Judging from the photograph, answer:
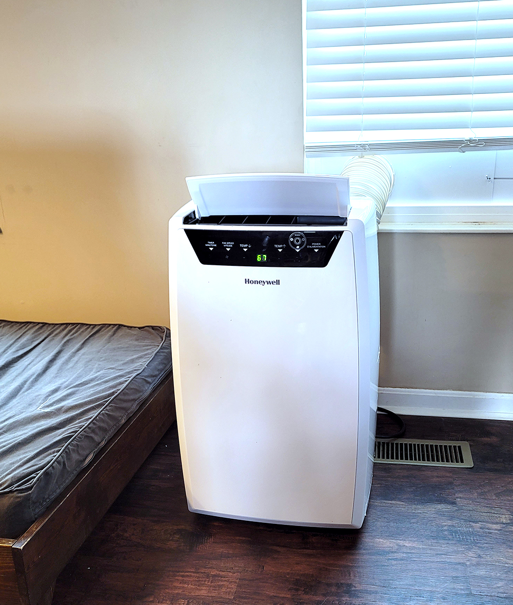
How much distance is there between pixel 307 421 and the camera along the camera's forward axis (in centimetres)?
127

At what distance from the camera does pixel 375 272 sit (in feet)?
4.25

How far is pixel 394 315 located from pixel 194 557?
102 centimetres

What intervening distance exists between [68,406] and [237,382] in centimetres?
48

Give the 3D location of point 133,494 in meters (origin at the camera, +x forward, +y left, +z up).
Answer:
(1.58, 0.37, -0.58)

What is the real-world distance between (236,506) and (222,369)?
40 cm

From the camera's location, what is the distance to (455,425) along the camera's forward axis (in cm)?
185

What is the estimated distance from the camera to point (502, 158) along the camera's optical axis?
1700 millimetres

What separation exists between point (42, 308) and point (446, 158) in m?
1.63

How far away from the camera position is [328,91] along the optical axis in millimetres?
1679

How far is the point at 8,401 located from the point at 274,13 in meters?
1.40

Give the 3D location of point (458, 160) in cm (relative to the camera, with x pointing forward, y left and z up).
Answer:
(172, -66, 46)

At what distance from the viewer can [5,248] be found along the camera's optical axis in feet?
6.78

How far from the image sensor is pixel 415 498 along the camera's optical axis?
1.51 m

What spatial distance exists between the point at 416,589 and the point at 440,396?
821 millimetres

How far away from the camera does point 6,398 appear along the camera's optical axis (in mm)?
1483

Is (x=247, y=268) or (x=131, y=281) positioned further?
(x=131, y=281)

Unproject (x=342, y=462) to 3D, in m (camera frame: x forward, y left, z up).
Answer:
(1.29, -0.21, -0.39)

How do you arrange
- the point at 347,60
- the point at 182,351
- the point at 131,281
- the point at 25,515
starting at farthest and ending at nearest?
the point at 131,281
the point at 347,60
the point at 182,351
the point at 25,515

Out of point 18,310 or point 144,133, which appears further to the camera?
point 18,310

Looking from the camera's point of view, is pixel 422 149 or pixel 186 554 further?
pixel 422 149

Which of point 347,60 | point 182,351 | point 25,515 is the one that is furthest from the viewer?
point 347,60

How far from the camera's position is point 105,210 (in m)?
1.94
